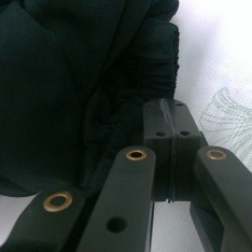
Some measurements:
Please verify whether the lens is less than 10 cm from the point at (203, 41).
No
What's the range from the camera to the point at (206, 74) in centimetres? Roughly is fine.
14
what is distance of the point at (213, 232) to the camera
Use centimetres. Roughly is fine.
7
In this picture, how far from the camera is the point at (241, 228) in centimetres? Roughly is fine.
5
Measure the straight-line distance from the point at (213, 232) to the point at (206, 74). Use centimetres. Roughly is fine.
10
